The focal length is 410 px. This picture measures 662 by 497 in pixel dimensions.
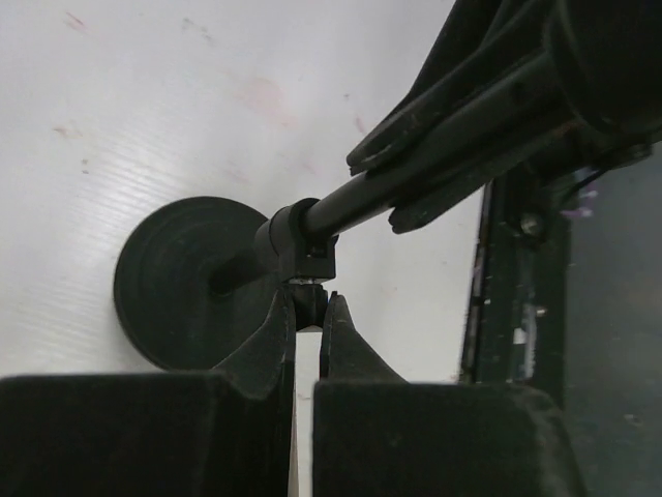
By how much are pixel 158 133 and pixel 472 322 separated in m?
0.322

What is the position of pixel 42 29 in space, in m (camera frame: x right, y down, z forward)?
(-0.193, -0.148, 0.266)

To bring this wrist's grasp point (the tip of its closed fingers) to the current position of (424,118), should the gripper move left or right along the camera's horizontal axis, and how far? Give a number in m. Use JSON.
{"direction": "right", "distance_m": 0.026}

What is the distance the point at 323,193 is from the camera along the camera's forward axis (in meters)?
0.343

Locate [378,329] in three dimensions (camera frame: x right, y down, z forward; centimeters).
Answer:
(3.7, 6.4, 33.9)

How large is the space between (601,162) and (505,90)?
16.33 inches

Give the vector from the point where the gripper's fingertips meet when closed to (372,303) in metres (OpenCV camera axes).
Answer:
(0.039, 0.024, 0.193)

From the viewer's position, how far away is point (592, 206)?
537 mm

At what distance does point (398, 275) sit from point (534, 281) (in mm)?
187

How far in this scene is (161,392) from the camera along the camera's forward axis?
3.3cm

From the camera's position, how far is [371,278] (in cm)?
34.7

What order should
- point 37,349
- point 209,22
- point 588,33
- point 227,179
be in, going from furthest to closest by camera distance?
point 209,22 → point 227,179 → point 37,349 → point 588,33

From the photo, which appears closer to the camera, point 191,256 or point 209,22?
point 191,256

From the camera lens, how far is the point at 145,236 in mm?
247

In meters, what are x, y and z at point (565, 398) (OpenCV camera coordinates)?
(0.248, 0.155, 0.430)

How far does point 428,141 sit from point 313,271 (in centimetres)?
6.2

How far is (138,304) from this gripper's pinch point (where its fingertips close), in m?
0.140

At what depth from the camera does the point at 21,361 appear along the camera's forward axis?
0.731ft

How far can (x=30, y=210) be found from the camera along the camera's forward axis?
240 mm

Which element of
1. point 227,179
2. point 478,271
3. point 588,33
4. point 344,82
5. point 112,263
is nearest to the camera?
point 588,33

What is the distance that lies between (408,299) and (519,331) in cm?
14.7

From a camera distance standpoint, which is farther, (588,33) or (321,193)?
(321,193)

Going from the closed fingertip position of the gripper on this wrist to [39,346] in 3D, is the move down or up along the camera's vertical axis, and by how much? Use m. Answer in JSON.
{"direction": "down", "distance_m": 0.034}

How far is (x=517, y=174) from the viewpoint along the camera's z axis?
46.7cm

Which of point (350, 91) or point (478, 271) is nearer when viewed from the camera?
point (350, 91)

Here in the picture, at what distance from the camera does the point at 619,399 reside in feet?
1.553

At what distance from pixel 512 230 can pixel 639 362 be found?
261mm
